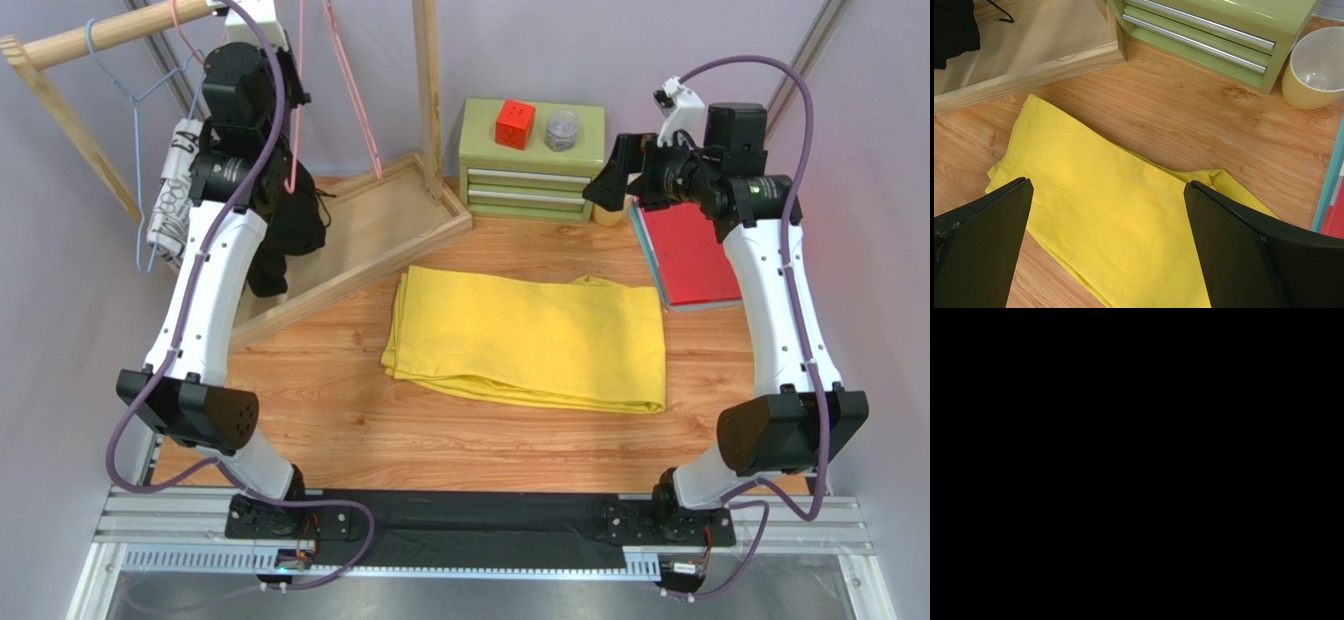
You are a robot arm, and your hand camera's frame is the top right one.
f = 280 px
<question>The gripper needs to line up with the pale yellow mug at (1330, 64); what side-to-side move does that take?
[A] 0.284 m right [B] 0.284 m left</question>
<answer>A</answer>
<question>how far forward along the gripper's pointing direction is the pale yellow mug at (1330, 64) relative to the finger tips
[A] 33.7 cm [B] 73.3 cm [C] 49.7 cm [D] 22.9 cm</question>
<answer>D</answer>
